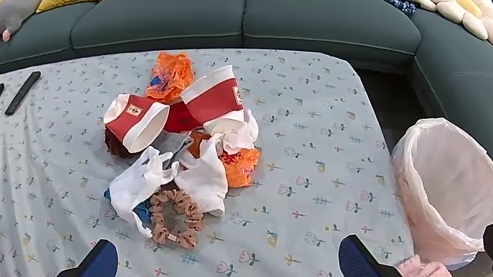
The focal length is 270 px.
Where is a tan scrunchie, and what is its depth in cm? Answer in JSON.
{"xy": [186, 238], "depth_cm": 31.2}
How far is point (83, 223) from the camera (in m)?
0.339
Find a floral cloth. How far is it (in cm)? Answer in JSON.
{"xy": [23, 208], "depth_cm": 35.2}
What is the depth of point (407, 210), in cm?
32.8
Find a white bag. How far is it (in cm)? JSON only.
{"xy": [451, 188], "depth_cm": 43.1}
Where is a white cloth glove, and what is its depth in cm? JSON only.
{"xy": [142, 180], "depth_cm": 33.4}
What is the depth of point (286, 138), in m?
0.416
